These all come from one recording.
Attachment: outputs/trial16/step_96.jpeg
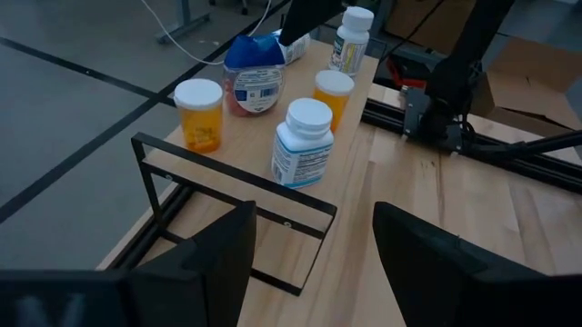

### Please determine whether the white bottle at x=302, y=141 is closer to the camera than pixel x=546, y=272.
yep

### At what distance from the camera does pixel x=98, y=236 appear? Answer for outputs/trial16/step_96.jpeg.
4.1 feet

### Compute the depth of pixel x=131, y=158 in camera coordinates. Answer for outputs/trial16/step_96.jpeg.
5.1 feet

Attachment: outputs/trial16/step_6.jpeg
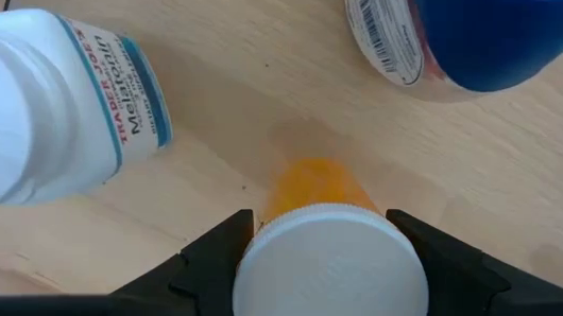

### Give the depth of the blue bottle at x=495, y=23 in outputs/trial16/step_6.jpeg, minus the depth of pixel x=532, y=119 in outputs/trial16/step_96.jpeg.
-5.9 feet

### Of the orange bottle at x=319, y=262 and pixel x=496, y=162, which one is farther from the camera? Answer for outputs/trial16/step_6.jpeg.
pixel x=496, y=162

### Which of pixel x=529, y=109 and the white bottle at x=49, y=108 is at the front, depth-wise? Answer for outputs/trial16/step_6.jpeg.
the white bottle at x=49, y=108

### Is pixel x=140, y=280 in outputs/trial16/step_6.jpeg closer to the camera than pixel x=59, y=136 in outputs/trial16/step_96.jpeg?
yep

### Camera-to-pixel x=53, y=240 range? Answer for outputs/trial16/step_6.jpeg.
1.1 feet

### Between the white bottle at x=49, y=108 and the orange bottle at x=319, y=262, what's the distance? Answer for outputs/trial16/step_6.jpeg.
0.2 feet

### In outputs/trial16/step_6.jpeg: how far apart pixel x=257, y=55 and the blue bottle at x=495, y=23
0.3 feet

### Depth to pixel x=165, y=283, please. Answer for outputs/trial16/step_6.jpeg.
0.2 feet

